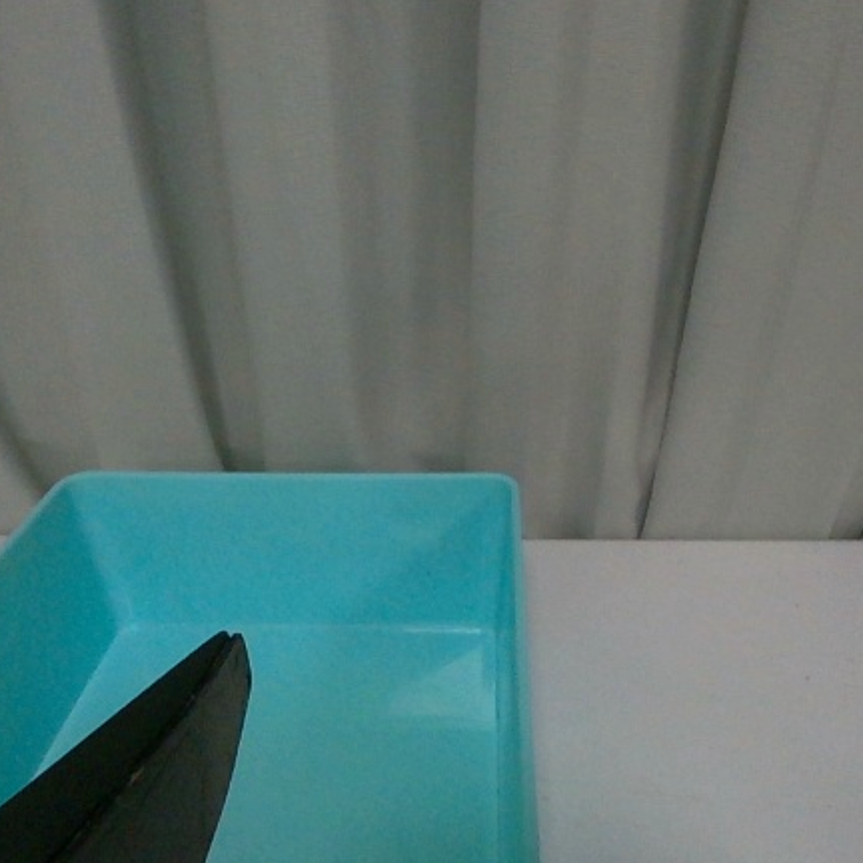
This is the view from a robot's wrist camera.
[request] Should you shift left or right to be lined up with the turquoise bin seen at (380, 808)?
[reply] Left.
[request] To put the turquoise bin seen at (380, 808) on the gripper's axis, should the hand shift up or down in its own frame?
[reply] Down.
